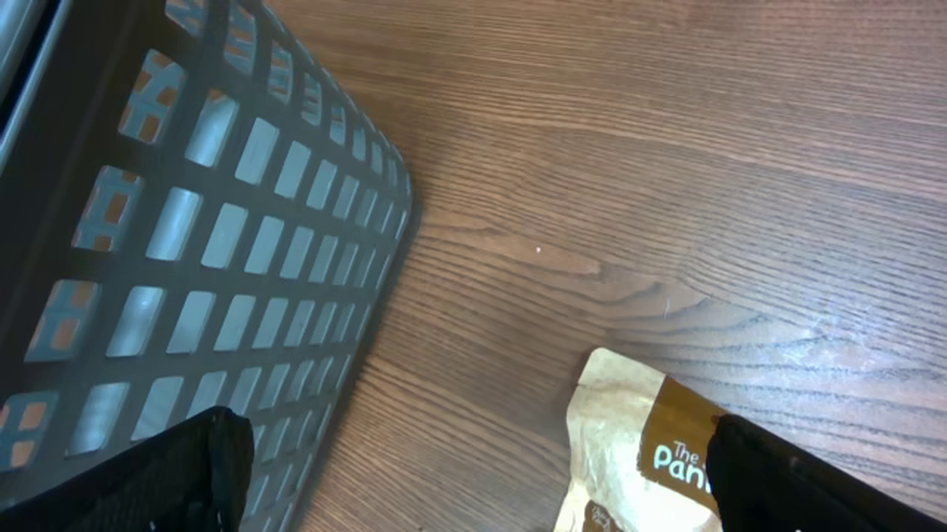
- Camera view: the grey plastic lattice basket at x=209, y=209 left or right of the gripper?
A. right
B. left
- B. left
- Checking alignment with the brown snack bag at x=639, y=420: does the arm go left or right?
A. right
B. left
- A. right
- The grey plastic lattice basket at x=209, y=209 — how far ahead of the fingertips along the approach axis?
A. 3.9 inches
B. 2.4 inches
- A. 3.9 inches
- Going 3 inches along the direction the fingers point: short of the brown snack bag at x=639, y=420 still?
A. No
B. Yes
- B. Yes
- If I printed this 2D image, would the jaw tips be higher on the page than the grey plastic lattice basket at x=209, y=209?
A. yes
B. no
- B. no
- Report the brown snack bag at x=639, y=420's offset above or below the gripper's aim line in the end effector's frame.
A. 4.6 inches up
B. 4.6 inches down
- B. 4.6 inches down
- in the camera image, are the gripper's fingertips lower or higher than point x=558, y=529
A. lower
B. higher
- B. higher
